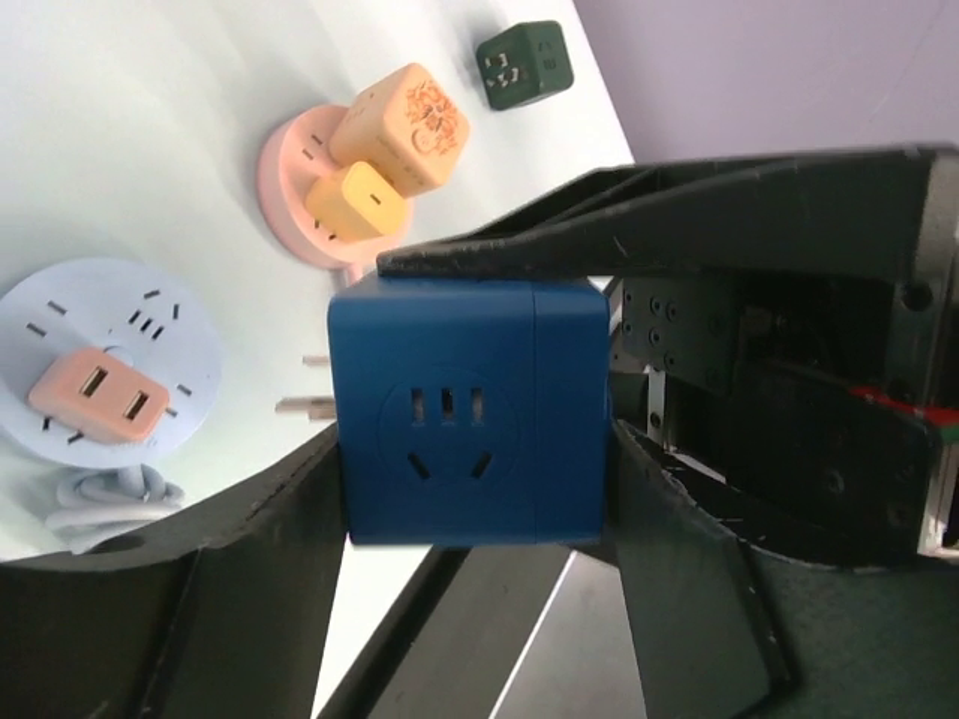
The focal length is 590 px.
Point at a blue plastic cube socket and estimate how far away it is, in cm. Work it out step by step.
Location: (471, 382)
Edges: (337, 411), (607, 411)
Apparent span = 607 - 337 = 270 px
True span ≈ 5.8 cm
Depth = focal length * true span / apparent span = 590 * 5.8 / 270 = 12.7 cm
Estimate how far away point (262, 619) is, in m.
0.087
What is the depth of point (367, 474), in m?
0.130
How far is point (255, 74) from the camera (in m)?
0.365
